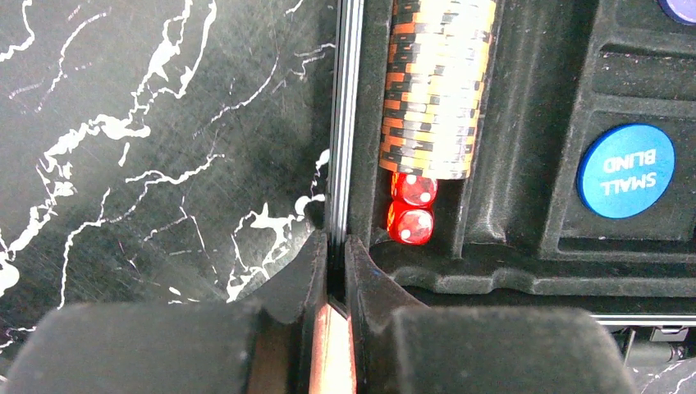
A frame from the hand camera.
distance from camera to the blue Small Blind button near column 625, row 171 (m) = 0.18
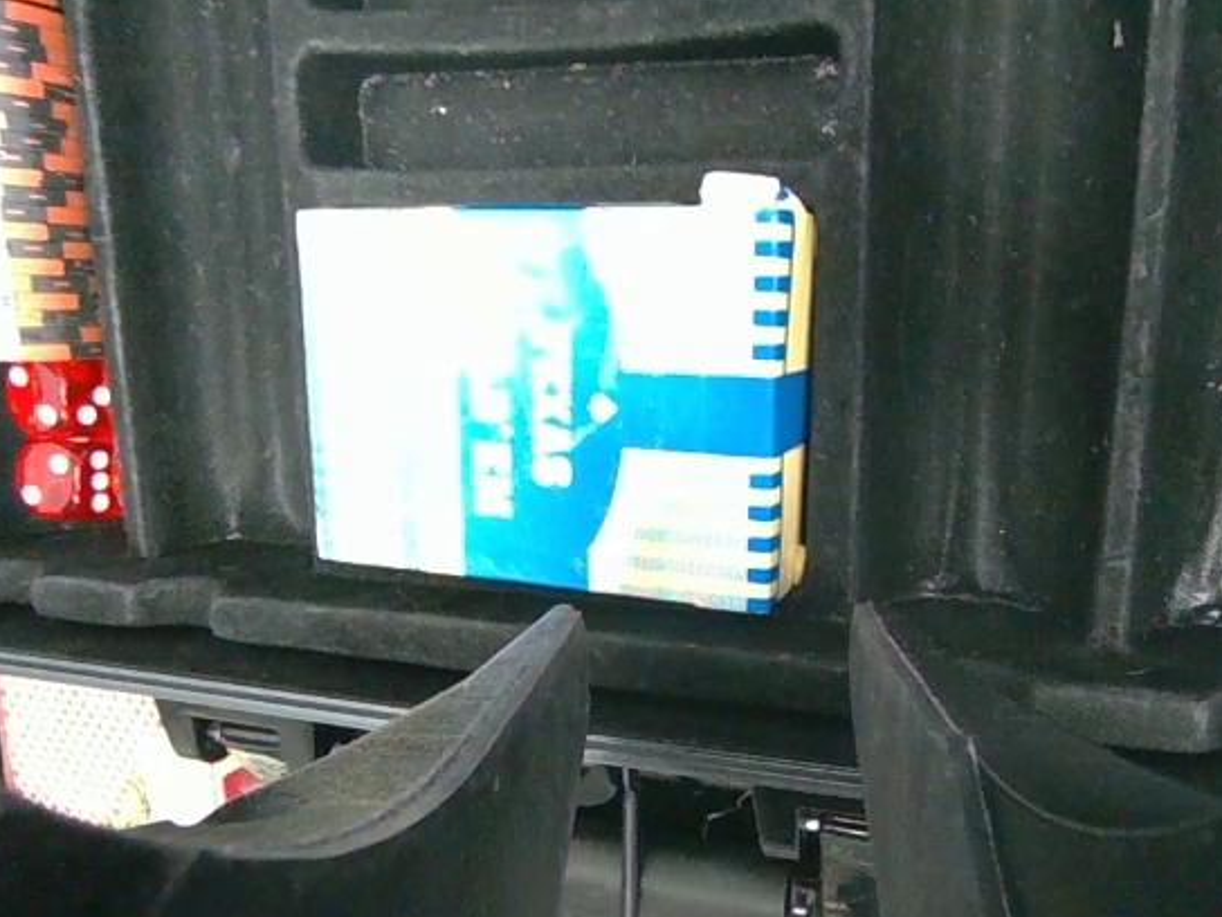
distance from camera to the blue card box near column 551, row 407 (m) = 0.17
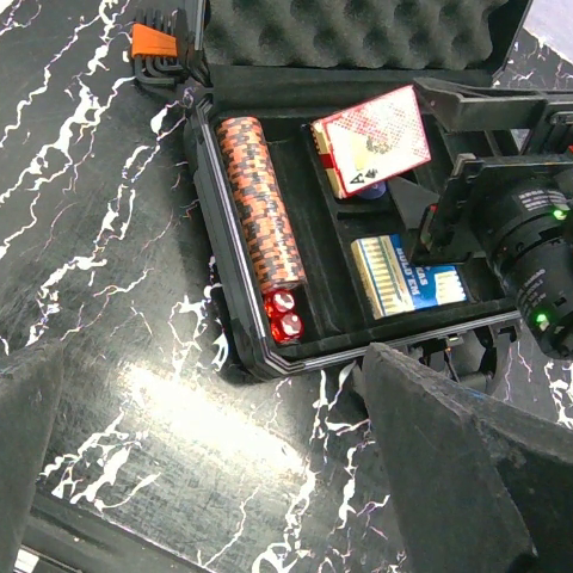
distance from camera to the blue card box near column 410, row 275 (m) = 0.42
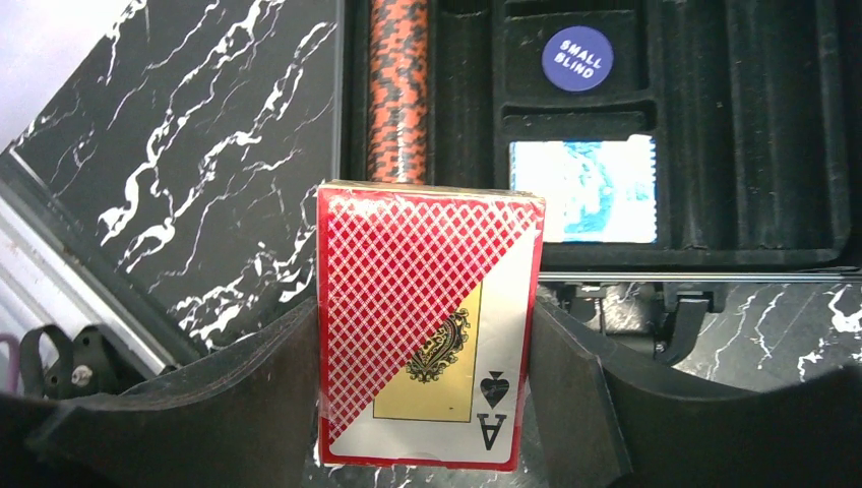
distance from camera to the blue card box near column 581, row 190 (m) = 0.28
